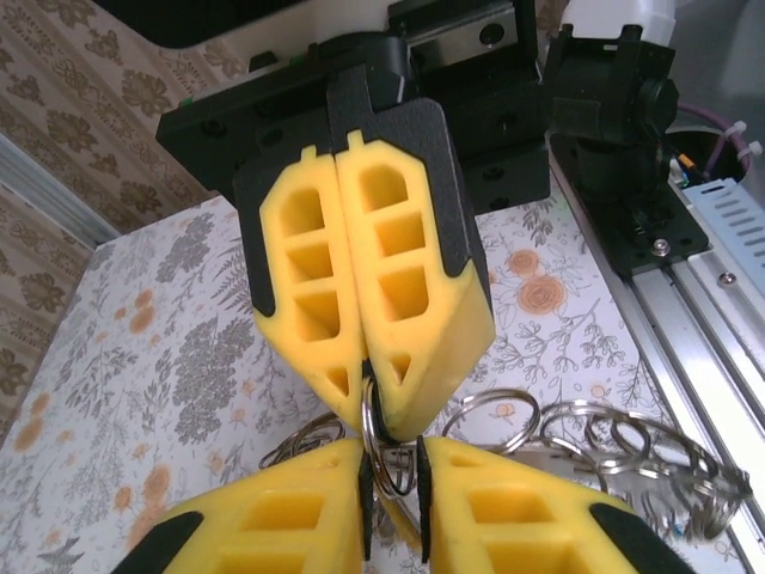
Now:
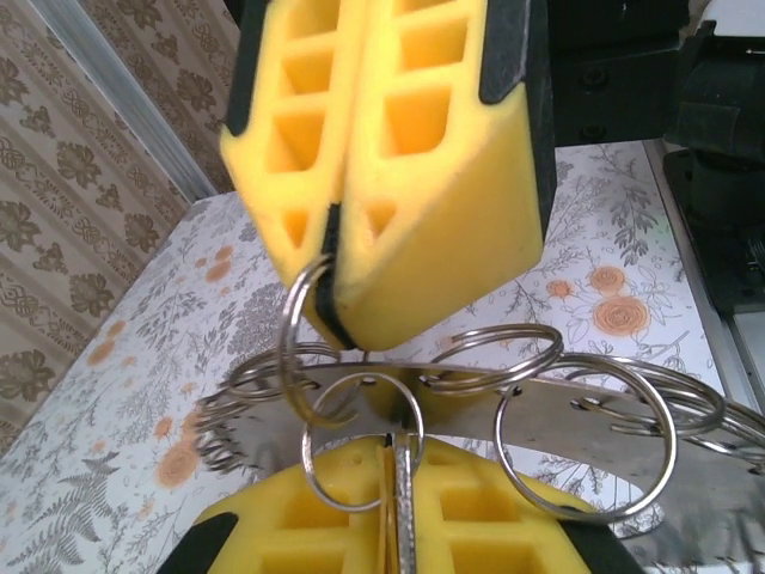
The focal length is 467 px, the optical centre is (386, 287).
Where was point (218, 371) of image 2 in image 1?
[168, 425]
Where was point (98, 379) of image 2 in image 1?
[33, 464]
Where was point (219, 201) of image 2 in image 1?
[124, 243]
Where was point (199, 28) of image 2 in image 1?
[59, 64]
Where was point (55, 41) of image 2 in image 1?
out of view
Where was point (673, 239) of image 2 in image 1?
[572, 215]
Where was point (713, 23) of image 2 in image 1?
[570, 26]
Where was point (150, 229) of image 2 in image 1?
[51, 286]
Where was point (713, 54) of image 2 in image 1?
[575, 51]
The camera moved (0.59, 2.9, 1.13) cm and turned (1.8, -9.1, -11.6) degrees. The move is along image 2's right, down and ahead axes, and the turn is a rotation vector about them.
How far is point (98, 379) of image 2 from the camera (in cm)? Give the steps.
In image 1: (33, 464)
Lens distortion: small
Without the rotation = (33, 464) rotated by (-1.8, 9.1, 11.6) degrees = (109, 401)
Parallax in y = 401 - 379 = 22 px
Pixels from centre = 401 - 287 = 114 px
Depth = (focal length · move down - pixels from centre · move ahead) / parallax = (467 · 2.9 - 114 · 1.13) / 22 = (1354.3 - 128.82) / 22 = 1225.48 / 22 = 55.7 cm
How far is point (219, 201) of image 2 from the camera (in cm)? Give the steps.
In image 1: (124, 243)
Lens distortion: small
Without the rotation = (124, 243) rotated by (-1.8, 9.1, 11.6) degrees = (226, 219)
Parallax in y = 219 - 201 = 18 px
Pixels from centre = 219 - 287 = -68 px
Depth = (focal length · move down - pixels from centre · move ahead) / parallax = (467 · 2.9 - (-68) · 1.13) / 18 = (1354.3 - (-76.84)) / 18 = 1431.14 / 18 = 79.5 cm
